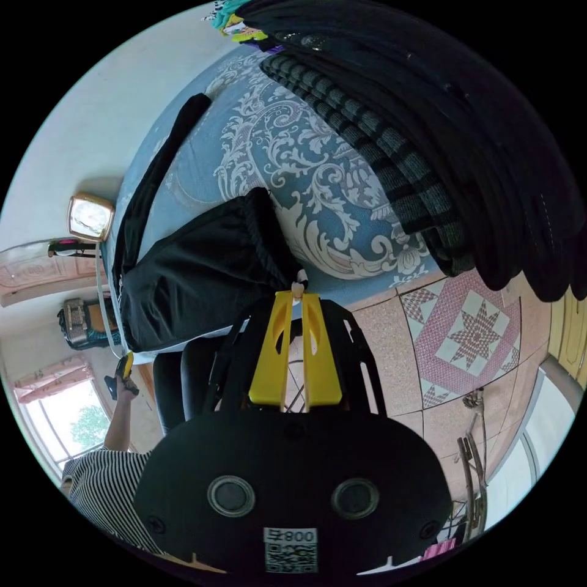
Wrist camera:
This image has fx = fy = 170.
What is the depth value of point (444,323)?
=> Its depth is about 48.1 cm.
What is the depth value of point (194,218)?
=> Its depth is about 22.0 cm.
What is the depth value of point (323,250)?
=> Its depth is about 15.5 cm.
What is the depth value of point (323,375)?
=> Its depth is about 6.8 cm.
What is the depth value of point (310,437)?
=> Its depth is about 4.3 cm.
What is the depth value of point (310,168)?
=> Its depth is about 14.6 cm.
